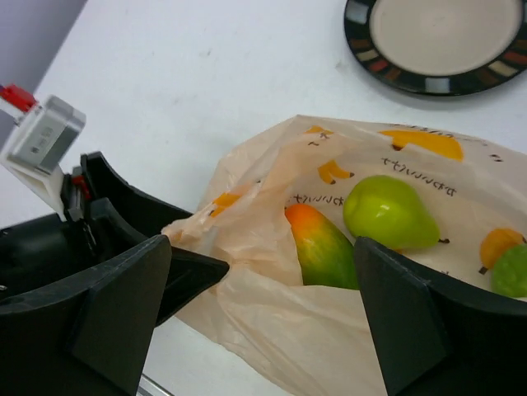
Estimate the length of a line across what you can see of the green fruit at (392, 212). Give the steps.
True size ≈ 8.1 cm
Opposite edges: (347, 198), (438, 228)
Size in the image = √((438 - 347)² + (228 - 198)²) = 96 px
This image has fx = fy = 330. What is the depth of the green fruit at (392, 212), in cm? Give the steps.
Depth = focal length · true size / size in the image = 330 · 8.1 / 96 = 27.8 cm
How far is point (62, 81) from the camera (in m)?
0.54
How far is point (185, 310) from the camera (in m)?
0.27
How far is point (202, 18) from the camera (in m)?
0.49
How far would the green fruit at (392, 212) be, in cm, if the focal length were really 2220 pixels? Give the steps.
Depth = focal length · true size / size in the image = 2220 · 8.1 / 96 = 187.3 cm
